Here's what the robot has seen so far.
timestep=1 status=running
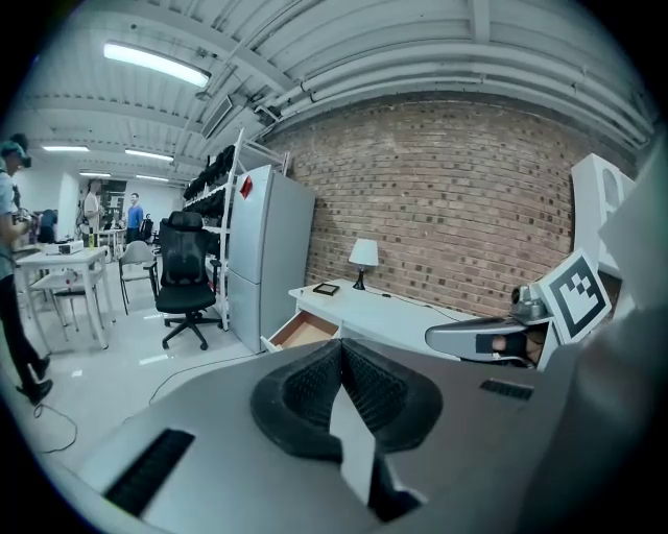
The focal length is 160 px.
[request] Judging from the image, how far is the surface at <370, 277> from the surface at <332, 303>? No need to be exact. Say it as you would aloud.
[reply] five hundred forty millimetres
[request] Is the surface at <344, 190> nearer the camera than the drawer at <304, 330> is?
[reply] no
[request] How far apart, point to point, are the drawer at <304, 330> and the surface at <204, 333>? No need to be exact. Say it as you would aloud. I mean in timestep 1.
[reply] one thousand one hundred sixty-eight millimetres
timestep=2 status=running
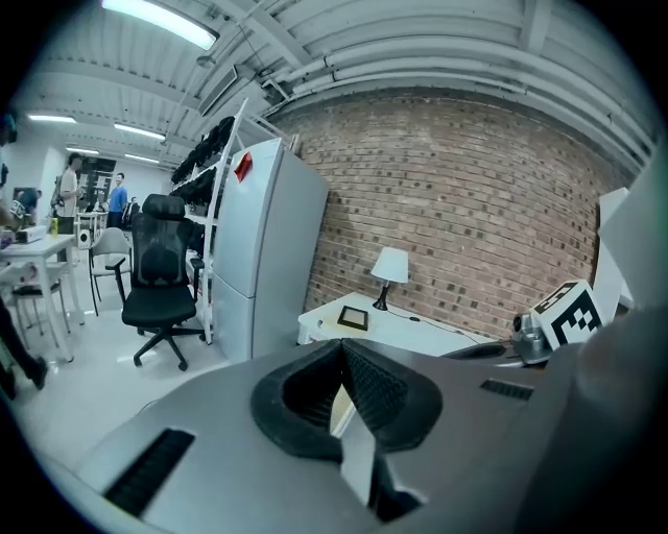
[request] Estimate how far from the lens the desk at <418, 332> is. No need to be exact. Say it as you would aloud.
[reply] seven hundred ten millimetres
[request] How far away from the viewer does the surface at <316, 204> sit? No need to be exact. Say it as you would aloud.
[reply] one thousand seventy-two millimetres
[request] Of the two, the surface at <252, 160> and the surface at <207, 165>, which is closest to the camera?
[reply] the surface at <252, 160>
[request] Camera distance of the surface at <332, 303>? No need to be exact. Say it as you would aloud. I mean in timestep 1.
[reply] eight hundred twenty-three millimetres
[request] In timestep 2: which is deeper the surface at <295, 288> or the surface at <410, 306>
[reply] the surface at <295, 288>
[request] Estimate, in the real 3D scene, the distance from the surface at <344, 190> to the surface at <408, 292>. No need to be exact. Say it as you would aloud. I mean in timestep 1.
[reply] one thousand six millimetres
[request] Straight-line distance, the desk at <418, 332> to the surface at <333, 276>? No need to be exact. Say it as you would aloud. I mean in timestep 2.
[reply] seven hundred twenty-four millimetres
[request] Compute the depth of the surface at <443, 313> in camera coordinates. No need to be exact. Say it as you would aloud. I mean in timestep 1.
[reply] eight hundred seventy-eight millimetres
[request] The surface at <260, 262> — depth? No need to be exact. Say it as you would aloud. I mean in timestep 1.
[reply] one thousand sixty-seven millimetres
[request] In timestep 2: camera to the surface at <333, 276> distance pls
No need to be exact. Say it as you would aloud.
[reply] one thousand two hundred thirty millimetres
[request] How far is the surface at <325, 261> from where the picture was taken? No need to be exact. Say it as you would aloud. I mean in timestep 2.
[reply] one thousand two hundred fifty-six millimetres
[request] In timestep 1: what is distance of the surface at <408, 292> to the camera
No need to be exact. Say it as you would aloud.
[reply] one thousand one hundred nine millimetres
